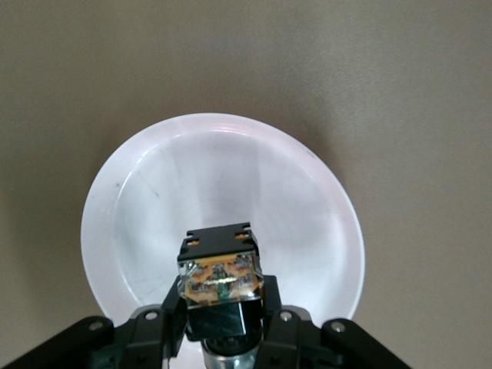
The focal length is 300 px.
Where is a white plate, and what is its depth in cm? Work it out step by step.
Pixel: (195, 171)
Opposite edges: (82, 219), (357, 219)
Apparent size = 357 − 82 = 275 px
Actual size ≈ 17.9 cm
Depth = focal length × actual size ÷ apparent size = 300 × 17.9 ÷ 275 = 19.5 cm
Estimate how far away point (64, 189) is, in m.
0.217
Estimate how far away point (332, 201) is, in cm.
17.9
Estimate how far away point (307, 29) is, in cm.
17.2
